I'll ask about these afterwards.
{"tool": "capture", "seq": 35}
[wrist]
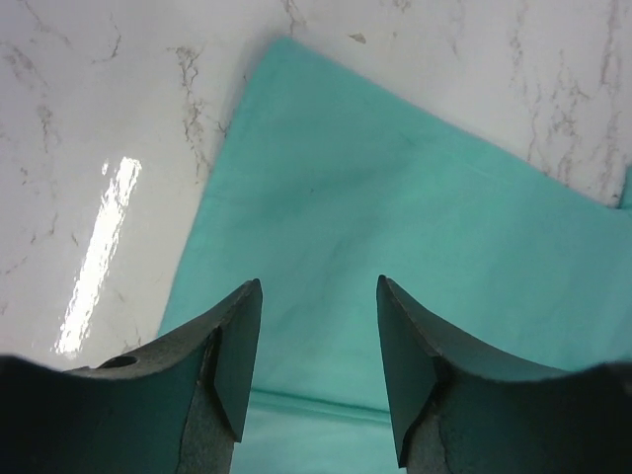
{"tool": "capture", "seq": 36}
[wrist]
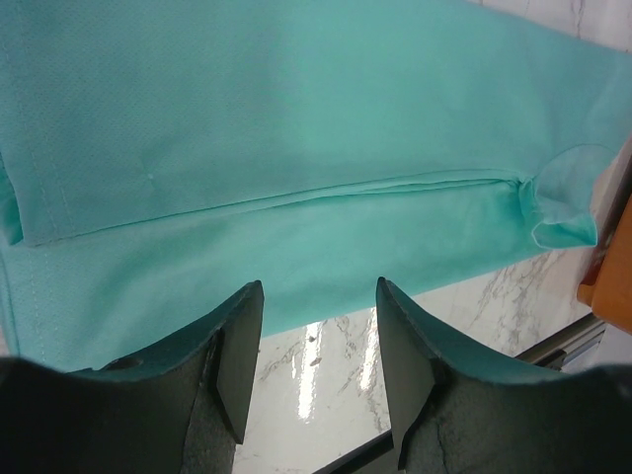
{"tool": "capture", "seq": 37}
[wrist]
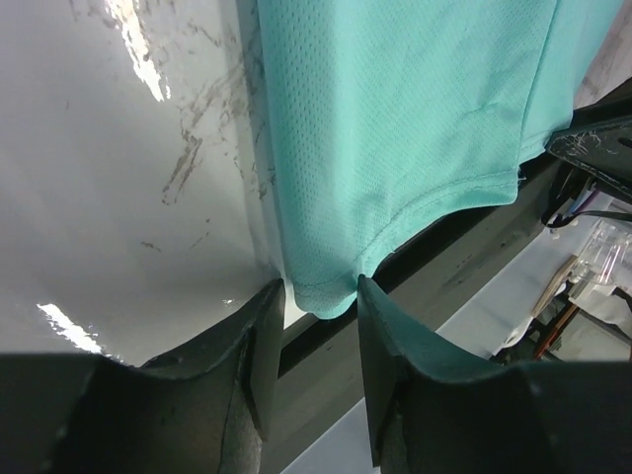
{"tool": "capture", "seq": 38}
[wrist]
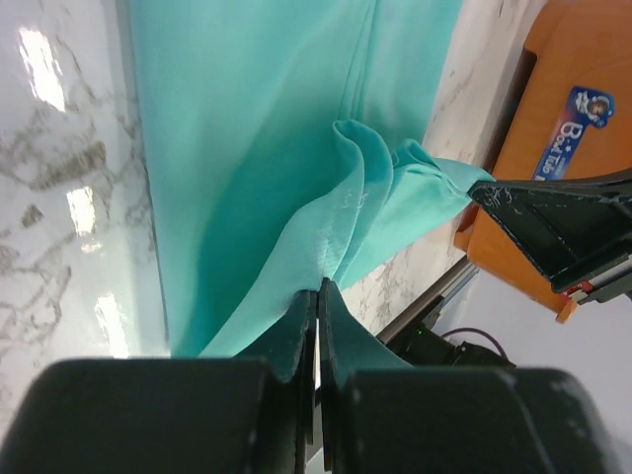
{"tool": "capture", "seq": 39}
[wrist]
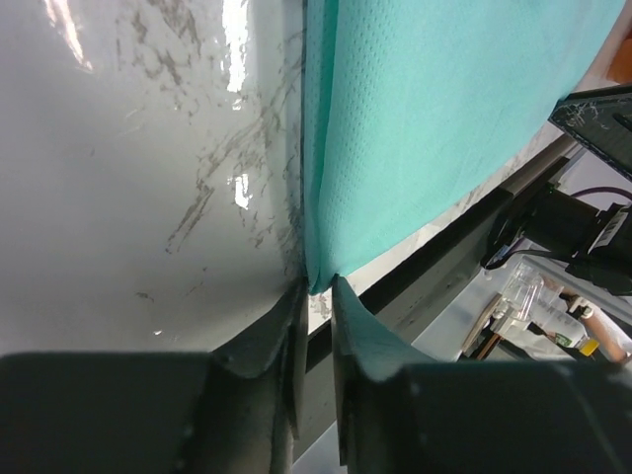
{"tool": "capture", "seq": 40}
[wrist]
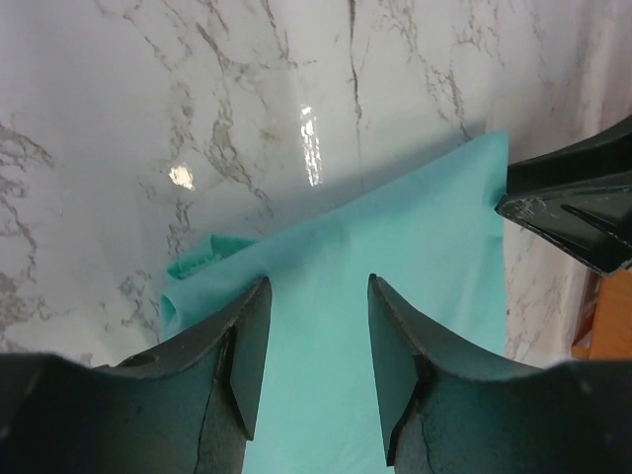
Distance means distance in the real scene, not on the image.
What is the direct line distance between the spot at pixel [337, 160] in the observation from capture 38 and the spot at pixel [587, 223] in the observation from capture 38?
Approx. 6.5 in.
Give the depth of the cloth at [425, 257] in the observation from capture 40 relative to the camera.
Approx. 8.9 in.
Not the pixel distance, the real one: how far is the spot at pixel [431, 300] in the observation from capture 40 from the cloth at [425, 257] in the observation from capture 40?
Approx. 1.3 in.
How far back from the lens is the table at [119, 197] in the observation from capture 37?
Approx. 3.5 in.
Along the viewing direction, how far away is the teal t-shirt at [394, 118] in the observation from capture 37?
Approx. 5.3 in.
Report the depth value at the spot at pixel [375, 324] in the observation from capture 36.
Approx. 13.1 in.
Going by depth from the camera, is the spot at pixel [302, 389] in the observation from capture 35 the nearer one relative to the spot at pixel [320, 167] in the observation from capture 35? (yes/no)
No.
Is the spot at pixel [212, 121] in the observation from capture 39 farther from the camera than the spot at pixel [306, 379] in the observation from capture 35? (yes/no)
No.
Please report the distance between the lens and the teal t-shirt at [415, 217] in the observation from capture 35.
Approx. 12.0 in.
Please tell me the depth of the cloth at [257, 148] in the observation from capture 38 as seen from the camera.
Approx. 7.4 in.
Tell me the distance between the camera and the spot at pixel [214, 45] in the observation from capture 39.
Approx. 2.9 in.
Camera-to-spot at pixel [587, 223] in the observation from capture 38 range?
Approx. 9.6 in.
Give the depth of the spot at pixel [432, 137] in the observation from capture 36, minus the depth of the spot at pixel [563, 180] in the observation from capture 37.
-2.3 in.
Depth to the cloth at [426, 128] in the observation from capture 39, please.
Approx. 5.5 in.
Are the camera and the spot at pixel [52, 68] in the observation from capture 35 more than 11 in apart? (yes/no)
No.
